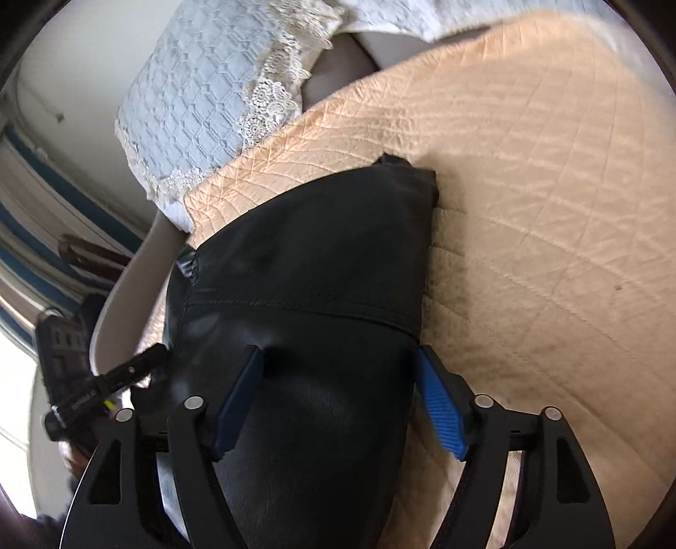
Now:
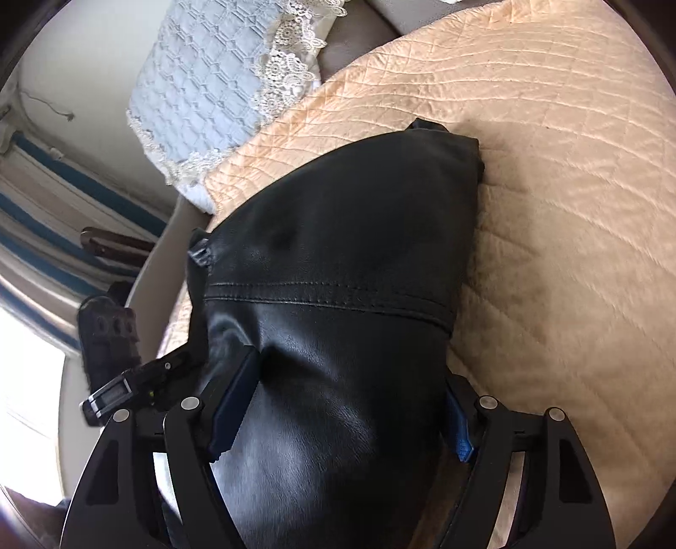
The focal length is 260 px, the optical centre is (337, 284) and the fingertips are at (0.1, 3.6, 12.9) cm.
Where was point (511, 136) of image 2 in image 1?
[465, 166]
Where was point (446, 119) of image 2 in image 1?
[412, 151]
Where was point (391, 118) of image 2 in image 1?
[364, 149]
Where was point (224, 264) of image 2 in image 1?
[208, 276]
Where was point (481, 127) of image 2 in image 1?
[440, 159]
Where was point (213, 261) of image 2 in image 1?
[198, 273]
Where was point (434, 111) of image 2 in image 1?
[402, 144]
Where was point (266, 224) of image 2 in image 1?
[251, 242]
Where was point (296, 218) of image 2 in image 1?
[279, 239]
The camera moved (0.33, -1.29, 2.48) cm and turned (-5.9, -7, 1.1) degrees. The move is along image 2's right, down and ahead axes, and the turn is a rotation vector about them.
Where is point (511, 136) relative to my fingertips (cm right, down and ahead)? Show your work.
Match in image 1: (465, 166)
Lens distortion: too large to triangulate
Estimated depth ~ 11.9 cm
Right of the camera ~ 11.3 cm
Down from the camera ~ -9.6 cm
Offset = (right, down, depth) - fingertips = (11.3, -9.6, 11.9) - (0.1, 3.6, 12.9) = (11.2, -13.2, -1.0) cm
Between the fingers? no
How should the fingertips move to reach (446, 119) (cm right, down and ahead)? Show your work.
Match in image 1: (412, 151)
Lens distortion: too large to triangulate
Estimated depth ~ 17.4 cm
Right of the camera ~ 9.3 cm
Down from the camera ~ -14.0 cm
Offset = (right, down, depth) - fingertips = (9.3, -14.0, 17.4) - (0.1, 3.6, 12.9) = (9.2, -17.6, 4.5) cm
Between the fingers? no
